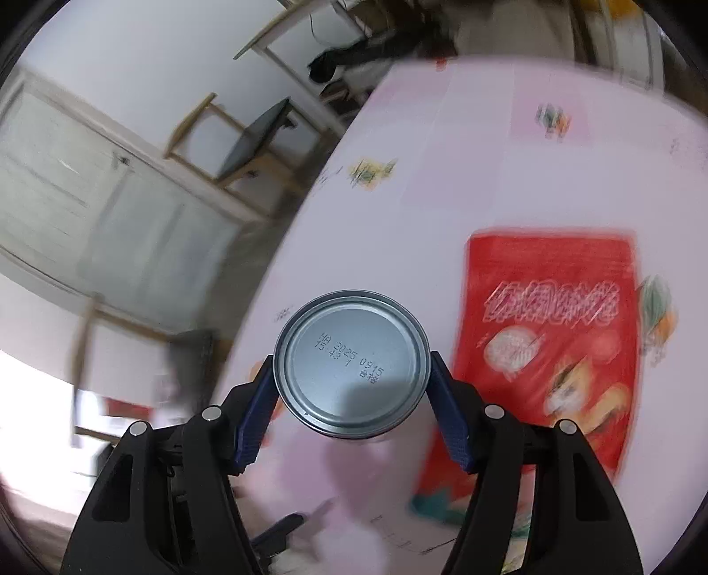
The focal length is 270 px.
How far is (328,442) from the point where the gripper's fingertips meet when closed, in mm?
120

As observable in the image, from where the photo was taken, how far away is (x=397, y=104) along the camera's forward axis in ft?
1.13

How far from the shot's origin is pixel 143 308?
48.84 inches

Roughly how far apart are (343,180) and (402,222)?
125 mm

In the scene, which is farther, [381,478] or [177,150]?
[177,150]

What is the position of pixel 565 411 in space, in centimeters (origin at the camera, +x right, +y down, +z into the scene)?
(13.1, 7.3, 11.5)

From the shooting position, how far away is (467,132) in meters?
0.24

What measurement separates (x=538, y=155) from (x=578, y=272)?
12.6 cm

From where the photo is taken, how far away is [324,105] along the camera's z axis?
2.820 feet

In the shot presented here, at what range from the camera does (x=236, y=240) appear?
61.10 inches

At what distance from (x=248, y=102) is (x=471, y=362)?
4.844 feet

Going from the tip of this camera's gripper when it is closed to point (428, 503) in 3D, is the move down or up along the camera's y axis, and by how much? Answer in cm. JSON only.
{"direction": "down", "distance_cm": 10.1}

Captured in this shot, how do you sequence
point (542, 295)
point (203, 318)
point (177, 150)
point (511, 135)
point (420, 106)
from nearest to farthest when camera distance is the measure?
point (542, 295) → point (511, 135) → point (420, 106) → point (177, 150) → point (203, 318)

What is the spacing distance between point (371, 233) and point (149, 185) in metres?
1.48

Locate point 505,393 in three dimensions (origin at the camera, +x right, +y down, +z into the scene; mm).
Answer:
(98, 64, 145)

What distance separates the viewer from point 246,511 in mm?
219

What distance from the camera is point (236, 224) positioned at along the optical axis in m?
1.54

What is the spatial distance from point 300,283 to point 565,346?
10.18 inches

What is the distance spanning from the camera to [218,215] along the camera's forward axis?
1.45 metres

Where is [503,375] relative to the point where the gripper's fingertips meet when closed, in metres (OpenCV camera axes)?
(0.098, 0.017, 0.020)

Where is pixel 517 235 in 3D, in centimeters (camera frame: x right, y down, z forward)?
(12.5, -4.3, 17.4)

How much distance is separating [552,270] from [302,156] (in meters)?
1.52

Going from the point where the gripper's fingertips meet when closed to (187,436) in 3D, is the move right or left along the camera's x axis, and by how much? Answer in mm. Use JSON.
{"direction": "left", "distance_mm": 48}

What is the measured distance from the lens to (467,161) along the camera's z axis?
0.23 metres

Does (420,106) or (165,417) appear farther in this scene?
(165,417)

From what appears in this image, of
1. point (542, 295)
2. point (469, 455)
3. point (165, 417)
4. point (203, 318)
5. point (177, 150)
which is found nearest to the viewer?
point (469, 455)

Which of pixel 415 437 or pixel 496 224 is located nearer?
pixel 415 437
